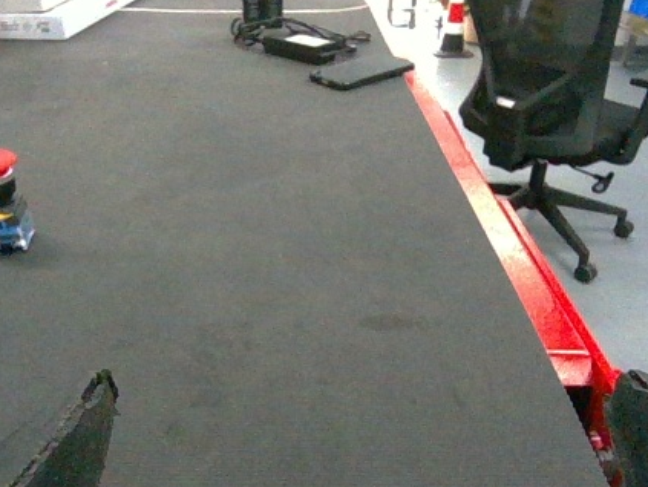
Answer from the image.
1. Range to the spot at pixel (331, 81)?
36.3 inches.
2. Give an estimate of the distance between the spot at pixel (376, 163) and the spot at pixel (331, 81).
~10.9 inches
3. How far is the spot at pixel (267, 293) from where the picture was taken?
The depth is 18.3 inches.
